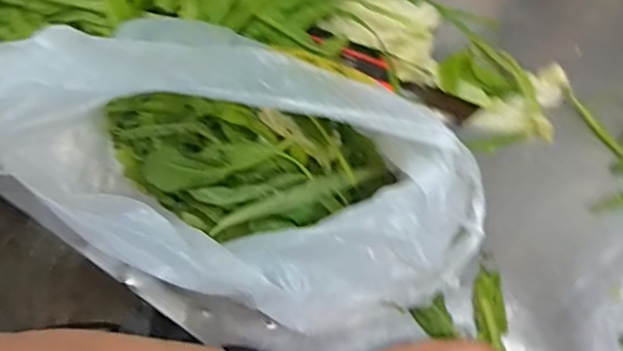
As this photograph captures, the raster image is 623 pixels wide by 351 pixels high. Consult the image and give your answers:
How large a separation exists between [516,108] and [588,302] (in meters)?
0.165

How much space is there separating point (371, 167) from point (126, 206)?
18.0cm

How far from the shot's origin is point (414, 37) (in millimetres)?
512

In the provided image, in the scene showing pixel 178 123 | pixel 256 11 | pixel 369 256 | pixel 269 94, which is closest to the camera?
pixel 269 94

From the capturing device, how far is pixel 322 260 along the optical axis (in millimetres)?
372

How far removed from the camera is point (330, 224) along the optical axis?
0.375 meters

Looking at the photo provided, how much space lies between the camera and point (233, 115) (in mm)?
422

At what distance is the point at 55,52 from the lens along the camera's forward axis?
0.305m

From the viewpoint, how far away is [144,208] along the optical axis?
0.373 meters

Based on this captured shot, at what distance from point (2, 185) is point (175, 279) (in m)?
0.213

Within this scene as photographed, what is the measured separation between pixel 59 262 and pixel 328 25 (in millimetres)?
862

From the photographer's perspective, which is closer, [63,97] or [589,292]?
[63,97]

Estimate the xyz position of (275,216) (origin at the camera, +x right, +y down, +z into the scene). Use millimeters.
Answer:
(-25, 29, 421)

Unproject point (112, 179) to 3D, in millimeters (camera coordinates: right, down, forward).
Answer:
(-139, 3, 423)

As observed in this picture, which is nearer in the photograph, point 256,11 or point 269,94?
point 269,94

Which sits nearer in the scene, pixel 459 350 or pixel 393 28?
pixel 459 350

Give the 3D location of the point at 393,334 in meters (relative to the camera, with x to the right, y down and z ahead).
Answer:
(0.062, 0.120, 0.451)

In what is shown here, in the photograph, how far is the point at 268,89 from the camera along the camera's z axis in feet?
1.107

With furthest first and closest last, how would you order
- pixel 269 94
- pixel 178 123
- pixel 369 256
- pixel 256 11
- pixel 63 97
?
1. pixel 256 11
2. pixel 178 123
3. pixel 369 256
4. pixel 269 94
5. pixel 63 97

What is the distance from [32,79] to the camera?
29.1 cm

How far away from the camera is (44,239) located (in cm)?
116.1

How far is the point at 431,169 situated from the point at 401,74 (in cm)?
14.4

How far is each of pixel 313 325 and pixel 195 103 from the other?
173 millimetres
